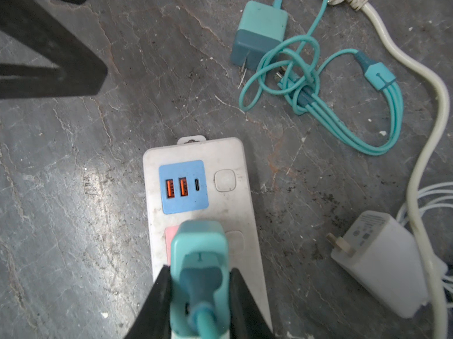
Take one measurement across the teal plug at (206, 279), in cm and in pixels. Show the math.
Actual size ≈ 2.4 cm
Edges: (171, 279), (229, 279)
Apparent size = 229 - 171 = 58 px
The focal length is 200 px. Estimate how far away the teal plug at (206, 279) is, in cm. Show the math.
Depth = focal length · actual size / apparent size = 200 · 2.4 / 58 = 8.3 cm
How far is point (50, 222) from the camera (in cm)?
16.7
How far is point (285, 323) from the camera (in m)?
0.161
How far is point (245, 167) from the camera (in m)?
0.148
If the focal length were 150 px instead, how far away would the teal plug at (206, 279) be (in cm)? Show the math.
Depth = focal length · actual size / apparent size = 150 · 2.4 / 58 = 6.2 cm
